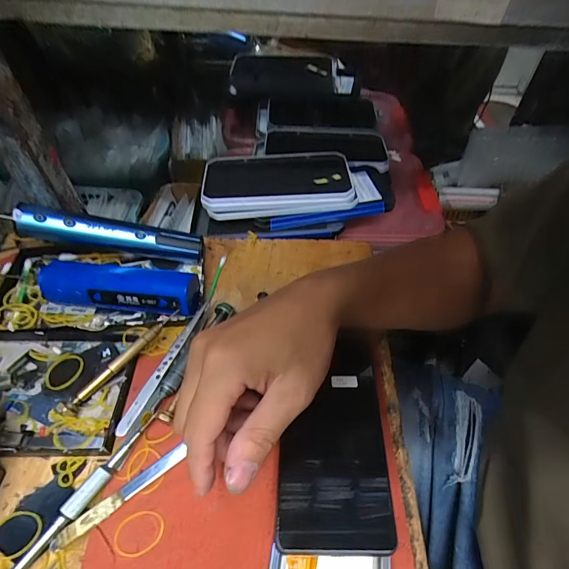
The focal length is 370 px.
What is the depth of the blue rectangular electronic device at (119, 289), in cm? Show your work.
Edges: (37, 279), (200, 295)
Real size across the line of sight ≈ 14.6 cm
Size in the image = sqrt((200 - 37)^2 + (295 - 279)^2) = 164 px
Depth = focal length * real size / size in the image = 370 * 14.6 / 164 = 32.9 cm
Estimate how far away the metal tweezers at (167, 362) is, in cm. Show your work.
Edges: (209, 305), (116, 437)
Real size across the line of sight ≈ 13.2 cm
Size in the image = sqrt((209 - 116)^2 + (437 - 305)^2) = 161 px
Depth = focal length * real size / size in the image = 370 * 13.2 / 161 = 30.3 cm
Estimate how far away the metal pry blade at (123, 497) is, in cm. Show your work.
Edges: (50, 549), (186, 448)
Real size across the line of sight ≈ 11.4 cm
Size in the image = sqrt((186 - 50)^2 + (549 - 448)^2) = 169 px
Depth = focal length * real size / size in the image = 370 * 11.4 / 169 = 25.0 cm
